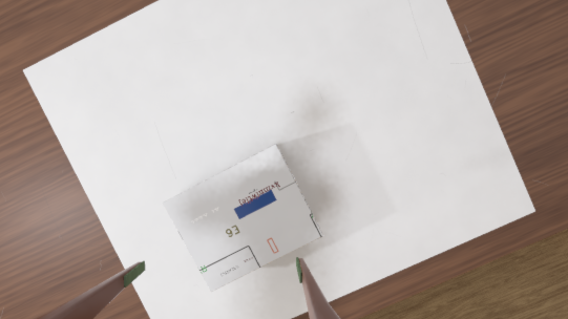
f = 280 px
Out of the point at (x=63, y=84) and the box at (x=243, y=217), closest to the camera is the box at (x=243, y=217).
By my estimate, the point at (x=162, y=212) is 0.32 metres from the camera.
The range from the camera to the point at (x=345, y=170) is 0.32 metres.
Of the point at (x=308, y=188) and the point at (x=428, y=309), the camera is closer to the point at (x=308, y=188).
Relative to the camera, the point at (x=480, y=83) sits at a depth of 0.32 metres.
The z-distance from the camera to the point at (x=162, y=0) is 0.31 metres.
